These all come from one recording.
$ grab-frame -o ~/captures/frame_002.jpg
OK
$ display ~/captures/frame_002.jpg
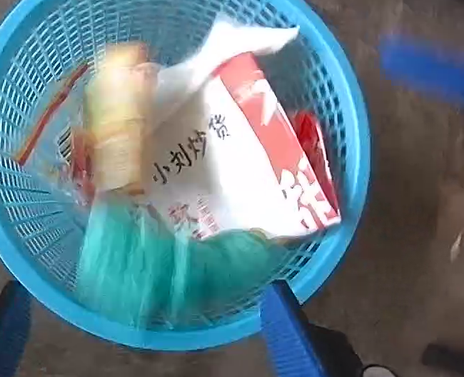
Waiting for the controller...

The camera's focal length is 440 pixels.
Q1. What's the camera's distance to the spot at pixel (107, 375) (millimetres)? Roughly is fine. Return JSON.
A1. {"value_mm": 409}

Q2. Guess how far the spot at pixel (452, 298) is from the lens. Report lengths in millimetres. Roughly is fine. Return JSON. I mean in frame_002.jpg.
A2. {"value_mm": 527}

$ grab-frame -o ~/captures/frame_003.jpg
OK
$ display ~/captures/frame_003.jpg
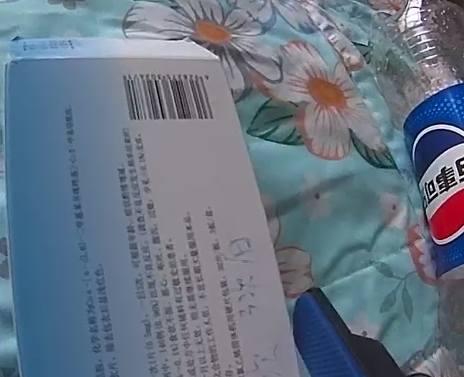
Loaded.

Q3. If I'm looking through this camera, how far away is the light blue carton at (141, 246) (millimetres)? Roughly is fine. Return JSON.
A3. {"value_mm": 106}

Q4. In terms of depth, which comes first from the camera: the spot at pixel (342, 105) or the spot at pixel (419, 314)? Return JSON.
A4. {"value": "spot at pixel (419, 314)"}

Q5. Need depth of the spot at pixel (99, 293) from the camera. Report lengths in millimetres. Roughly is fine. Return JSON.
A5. {"value_mm": 97}

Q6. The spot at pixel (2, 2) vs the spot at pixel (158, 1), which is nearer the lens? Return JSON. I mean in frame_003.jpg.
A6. {"value": "spot at pixel (2, 2)"}

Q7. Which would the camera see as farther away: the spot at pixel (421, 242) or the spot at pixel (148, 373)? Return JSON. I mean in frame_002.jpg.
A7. {"value": "spot at pixel (421, 242)"}

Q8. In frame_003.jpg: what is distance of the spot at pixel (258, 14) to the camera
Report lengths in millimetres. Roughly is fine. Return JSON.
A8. {"value_mm": 213}

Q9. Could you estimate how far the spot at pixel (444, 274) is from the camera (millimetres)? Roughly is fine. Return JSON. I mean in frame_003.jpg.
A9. {"value_mm": 178}

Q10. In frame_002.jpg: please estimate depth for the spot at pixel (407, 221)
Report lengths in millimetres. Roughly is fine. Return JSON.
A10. {"value_mm": 503}

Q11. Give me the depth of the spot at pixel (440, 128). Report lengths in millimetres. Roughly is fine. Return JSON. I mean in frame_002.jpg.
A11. {"value_mm": 524}

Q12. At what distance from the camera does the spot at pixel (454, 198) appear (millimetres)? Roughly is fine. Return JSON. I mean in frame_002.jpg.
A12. {"value_mm": 532}

